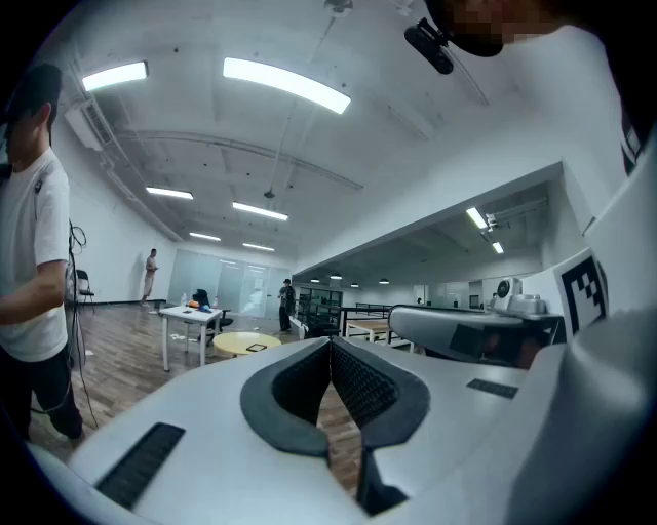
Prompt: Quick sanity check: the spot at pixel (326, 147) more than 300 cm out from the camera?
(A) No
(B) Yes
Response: (A)

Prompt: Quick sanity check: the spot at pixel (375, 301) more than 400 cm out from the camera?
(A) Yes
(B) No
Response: (A)

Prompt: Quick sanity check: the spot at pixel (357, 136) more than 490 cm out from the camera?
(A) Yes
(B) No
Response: (B)

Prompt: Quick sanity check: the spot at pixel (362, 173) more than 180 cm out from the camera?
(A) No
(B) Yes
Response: (B)

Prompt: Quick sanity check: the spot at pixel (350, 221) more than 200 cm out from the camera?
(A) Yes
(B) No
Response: (A)

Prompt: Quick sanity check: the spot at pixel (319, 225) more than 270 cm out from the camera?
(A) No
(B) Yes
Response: (B)

